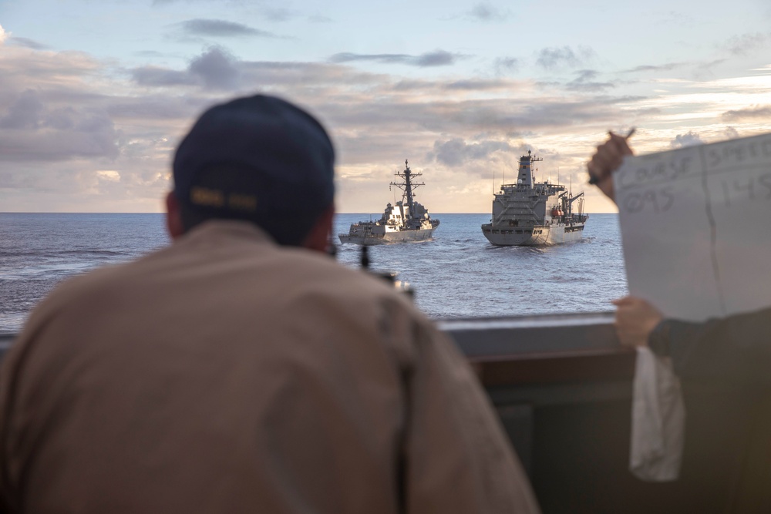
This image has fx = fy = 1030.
For this image, determine the depth of the white rag. I need it in feet. No need to be exact. Spell it out.
Seven feet

